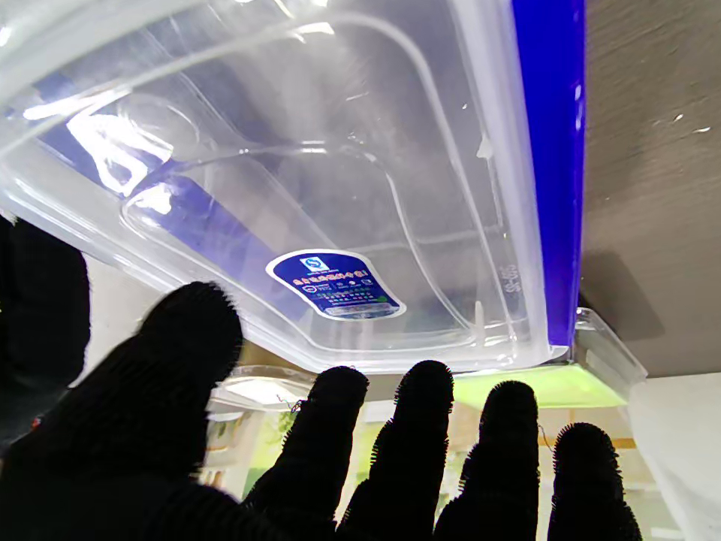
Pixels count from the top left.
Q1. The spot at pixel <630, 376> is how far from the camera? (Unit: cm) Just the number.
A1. 29.1

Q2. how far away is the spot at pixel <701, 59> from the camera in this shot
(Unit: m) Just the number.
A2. 0.132

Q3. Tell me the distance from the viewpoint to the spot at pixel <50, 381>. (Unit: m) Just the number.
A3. 0.144

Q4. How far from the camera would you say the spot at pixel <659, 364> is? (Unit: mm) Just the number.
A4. 390

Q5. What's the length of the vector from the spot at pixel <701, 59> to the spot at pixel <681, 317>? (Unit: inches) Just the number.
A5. 9.2

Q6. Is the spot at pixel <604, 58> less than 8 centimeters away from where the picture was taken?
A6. no

